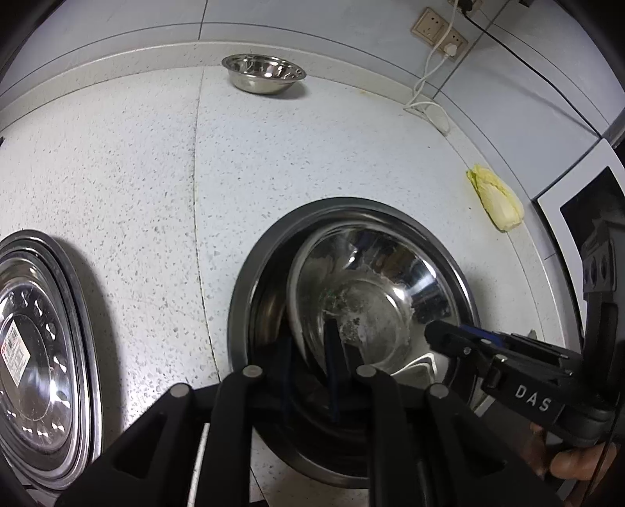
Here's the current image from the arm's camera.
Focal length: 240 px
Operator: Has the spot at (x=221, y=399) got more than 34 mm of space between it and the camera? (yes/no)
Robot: Yes
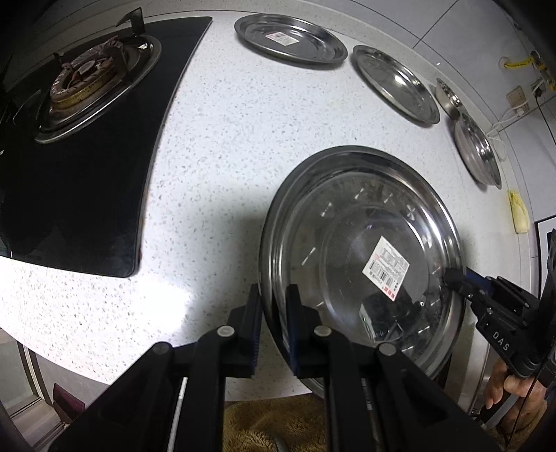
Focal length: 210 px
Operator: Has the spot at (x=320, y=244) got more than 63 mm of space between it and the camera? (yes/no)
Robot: Yes
